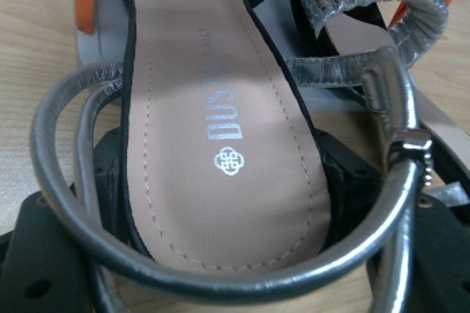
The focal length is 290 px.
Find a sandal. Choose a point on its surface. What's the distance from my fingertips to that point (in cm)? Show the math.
Where the fingertips would meet: at (223, 156), depth ~ 11.2 cm
Sandal: at (227, 201), depth ~ 8.0 cm
Forward = object depth - fingertip depth = 8.0 - 11.2 = -3.2 cm
Right of the fingertips ~ -0.2 cm
Down from the fingertips ~ 1.2 cm
Straight-line distance = sqrt(forward**2 + right**2 + down**2) = sqrt((-3.2)**2 + (-0.2)**2 + 1.2**2) = 3.4 cm
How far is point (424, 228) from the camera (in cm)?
6.2
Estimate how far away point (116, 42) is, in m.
0.14
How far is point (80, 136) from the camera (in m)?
0.09
